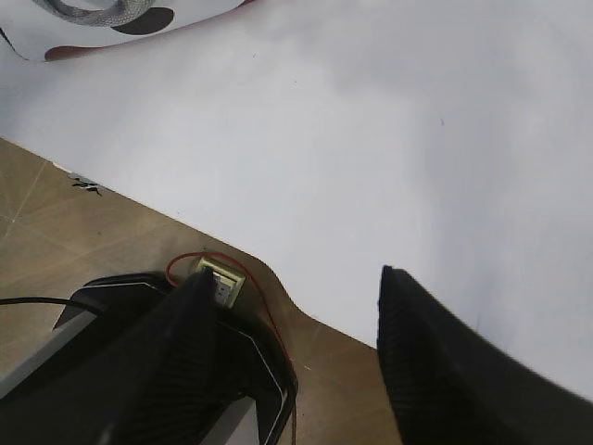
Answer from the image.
I need to know if the brown floor at 56,223 is closer than 69 cm to the camera. (Y/N)
N

Kindly provide the distance between pixel 114,129 and the brown floor at 56,223. Report lengths in centimeters.
The actual distance between pixel 114,129 and the brown floor at 56,223 is close to 95 cm.

Going by depth from the camera, is pixel 265,377 the nearer one relative to pixel 208,226? (Y/N)
N

What's the depth of pixel 346,162 in this frame, in centimeters?
In this image, the depth of pixel 346,162 is roughly 39 cm.

What's the camera's distance to pixel 3,118, in centimeters?
Along the camera's viewing axis, pixel 3,118 is 41 cm out.

Based on this photo, what's the distance between pixel 346,162 and pixel 265,377, in centimeters?
distance from pixel 346,162 to pixel 265,377 is roughly 74 cm

